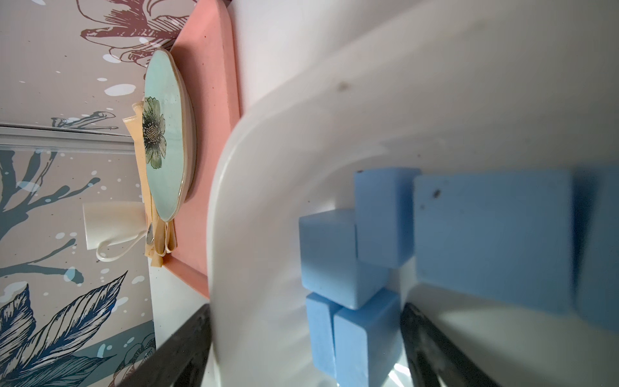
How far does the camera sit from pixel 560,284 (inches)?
About 2 inches from the camera.
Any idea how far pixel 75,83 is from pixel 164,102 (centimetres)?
~17 centimetres
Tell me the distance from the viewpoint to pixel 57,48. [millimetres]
Maybe 269 millimetres.
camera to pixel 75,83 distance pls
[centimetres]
Its depth is about 34 centimetres.
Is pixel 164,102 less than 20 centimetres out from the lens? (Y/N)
N
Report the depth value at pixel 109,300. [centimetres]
55 centimetres from the camera.
